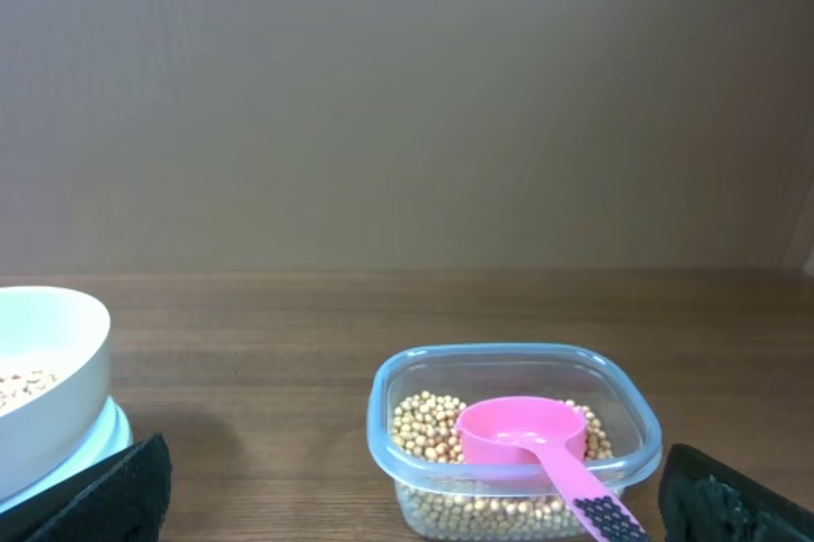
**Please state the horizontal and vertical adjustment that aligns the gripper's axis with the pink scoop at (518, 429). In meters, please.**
0.064 m to the right / 0.150 m down

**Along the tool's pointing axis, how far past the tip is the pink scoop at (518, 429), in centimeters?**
18.4 cm

